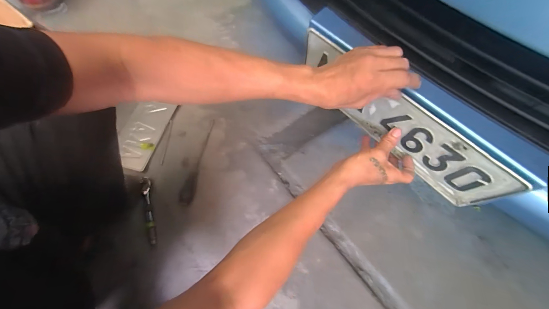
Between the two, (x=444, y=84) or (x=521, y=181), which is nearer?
(x=521, y=181)

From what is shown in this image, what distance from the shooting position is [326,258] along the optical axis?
62.9 centimetres

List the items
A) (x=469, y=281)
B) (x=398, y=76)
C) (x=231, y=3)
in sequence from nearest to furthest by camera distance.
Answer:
(x=398, y=76), (x=469, y=281), (x=231, y=3)

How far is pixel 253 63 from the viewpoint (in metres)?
0.32

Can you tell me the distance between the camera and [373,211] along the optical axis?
0.67 meters

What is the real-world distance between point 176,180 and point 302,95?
0.51 meters

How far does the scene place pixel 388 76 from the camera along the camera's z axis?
0.29m

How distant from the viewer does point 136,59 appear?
0.27 m

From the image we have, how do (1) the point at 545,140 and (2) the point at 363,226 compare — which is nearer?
(1) the point at 545,140

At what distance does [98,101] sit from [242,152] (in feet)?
1.66

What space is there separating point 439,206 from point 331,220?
0.35m

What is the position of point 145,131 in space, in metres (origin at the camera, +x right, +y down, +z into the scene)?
(-0.411, -0.074, 0.743)

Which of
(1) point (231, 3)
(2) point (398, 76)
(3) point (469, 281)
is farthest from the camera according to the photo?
(1) point (231, 3)

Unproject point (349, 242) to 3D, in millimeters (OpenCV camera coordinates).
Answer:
(210, 247, 653)

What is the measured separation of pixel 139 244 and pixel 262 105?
0.57 m

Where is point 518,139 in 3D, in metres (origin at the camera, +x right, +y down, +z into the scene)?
(0.323, -0.020, 0.309)

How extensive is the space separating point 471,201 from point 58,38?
584 mm

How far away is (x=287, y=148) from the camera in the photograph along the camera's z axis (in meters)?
0.79

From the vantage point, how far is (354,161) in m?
0.38

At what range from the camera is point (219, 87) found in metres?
0.32

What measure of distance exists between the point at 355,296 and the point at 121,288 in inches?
22.34

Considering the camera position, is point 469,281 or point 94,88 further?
point 469,281

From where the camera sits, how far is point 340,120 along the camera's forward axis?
833 mm
